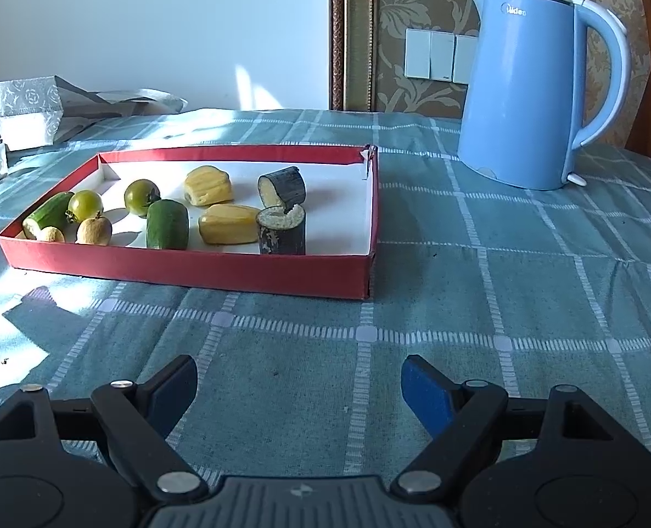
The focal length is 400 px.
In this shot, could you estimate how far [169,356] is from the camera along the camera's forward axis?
0.226m

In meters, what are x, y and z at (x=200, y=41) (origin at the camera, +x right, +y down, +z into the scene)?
(-0.248, -0.456, 0.723)

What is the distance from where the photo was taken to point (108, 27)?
70.2cm

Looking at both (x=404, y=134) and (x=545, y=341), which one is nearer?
(x=545, y=341)

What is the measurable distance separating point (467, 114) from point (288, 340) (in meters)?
0.373

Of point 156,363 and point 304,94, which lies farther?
point 304,94

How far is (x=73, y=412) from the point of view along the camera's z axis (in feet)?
0.248

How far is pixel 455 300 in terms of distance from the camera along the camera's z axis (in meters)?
0.271

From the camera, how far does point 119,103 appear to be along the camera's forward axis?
690 millimetres

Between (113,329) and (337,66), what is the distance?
587 millimetres

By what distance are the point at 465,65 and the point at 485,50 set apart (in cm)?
25.9

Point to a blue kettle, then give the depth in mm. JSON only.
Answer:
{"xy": [531, 90], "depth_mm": 381}

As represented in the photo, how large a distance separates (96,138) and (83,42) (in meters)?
0.390

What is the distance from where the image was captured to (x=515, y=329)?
248 mm

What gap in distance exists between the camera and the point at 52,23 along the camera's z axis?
0.689m

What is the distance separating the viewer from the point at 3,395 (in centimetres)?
18.5

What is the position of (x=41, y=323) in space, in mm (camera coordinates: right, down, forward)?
(-201, 43, 240)

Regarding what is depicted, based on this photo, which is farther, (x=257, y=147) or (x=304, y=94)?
(x=304, y=94)
